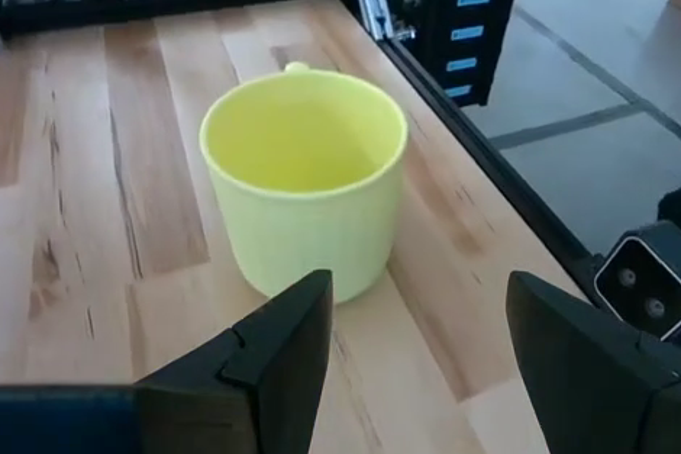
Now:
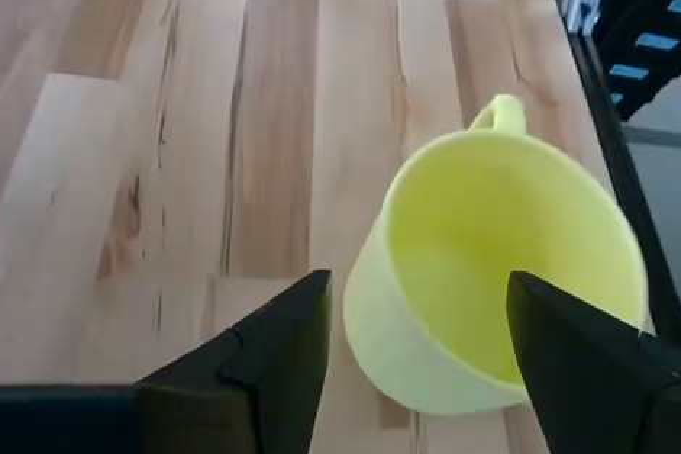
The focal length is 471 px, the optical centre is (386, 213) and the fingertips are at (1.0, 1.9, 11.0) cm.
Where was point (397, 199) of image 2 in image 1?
[211, 140]
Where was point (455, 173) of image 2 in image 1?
[267, 114]
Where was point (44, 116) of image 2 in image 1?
out of view
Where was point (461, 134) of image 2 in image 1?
[256, 81]
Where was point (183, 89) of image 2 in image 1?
[72, 170]
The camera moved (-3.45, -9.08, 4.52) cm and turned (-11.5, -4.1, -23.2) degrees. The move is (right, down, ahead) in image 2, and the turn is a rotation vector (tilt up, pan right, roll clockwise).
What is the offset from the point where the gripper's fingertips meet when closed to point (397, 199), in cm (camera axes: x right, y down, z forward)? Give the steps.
Same point in image 1: (211, 140)
Lens distortion: small
Corrected for the turn = (211, 140) rotated by (11.5, 4.1, 23.2) degrees = (301, -17)
Parallax in y = -17 - 199 = -216 px
Pixels from centre = -17 - 213 = -230 px
Depth = (focal length * move down - pixels from centre * move ahead) / parallax = (471 * (-9.08) - (-230) * 4.52) / (-216) = (-4276.68 - (-1039.6)) / (-216) = -3237.08 / (-216) = 15.0 cm
Right of the camera = (x - centre x) * depth / focal length = (397 - 386) * 15.0 / 471 = 0.4 cm
Down from the camera = (y - centre y) * depth / focal length = (199 - 213) * 15.0 / 471 = -0.4 cm
From the fingertips = (right, down, depth) - fingertips = (0.4, -0.4, 15.0) - (1.0, 1.9, 11.0) = (-0.6, -2.3, 4.0) cm
Between the fingers? no
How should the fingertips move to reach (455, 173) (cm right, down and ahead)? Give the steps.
Same point in image 1: (267, 114)
Lens distortion: small
Corrected for the turn = (267, 114) rotated by (11.5, 4.1, 23.2) degrees = (365, -22)
Parallax in y = -22 - 173 = -195 px
Pixels from centre = -22 - 213 = -235 px
Depth = (focal length * move down - pixels from centre * move ahead) / parallax = (471 * (-9.08) - (-235) * 4.52) / (-195) = (-4276.68 - (-1062.2)) / (-195) = -3214.48 / (-195) = 16.5 cm
Right of the camera = (x - centre x) * depth / focal length = (455 - 386) * 16.5 / 471 = 2.4 cm
Down from the camera = (y - centre y) * depth / focal length = (173 - 213) * 16.5 / 471 = -1.4 cm
From the fingertips = (right, down, depth) - fingertips = (2.4, -1.4, 16.5) - (1.0, 1.9, 11.0) = (1.4, -3.3, 5.5) cm
Between the fingers? no
